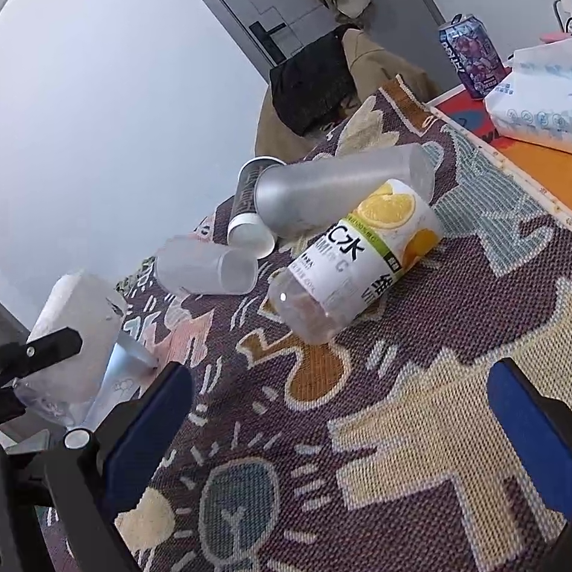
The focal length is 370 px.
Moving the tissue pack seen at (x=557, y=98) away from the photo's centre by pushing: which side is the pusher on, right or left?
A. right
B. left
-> B
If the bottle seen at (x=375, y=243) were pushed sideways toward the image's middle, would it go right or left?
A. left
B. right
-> A
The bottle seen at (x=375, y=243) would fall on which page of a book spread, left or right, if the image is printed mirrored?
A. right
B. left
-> B
